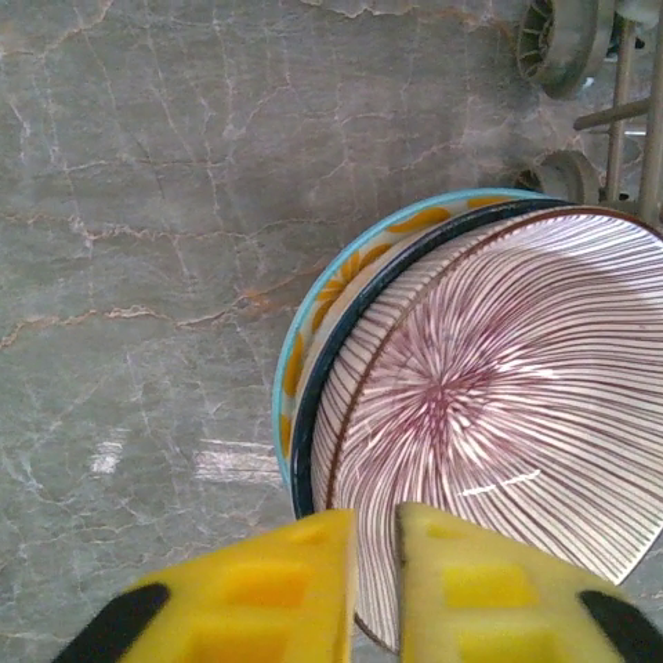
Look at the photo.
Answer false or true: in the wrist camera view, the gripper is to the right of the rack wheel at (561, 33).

false

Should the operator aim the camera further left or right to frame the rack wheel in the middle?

right

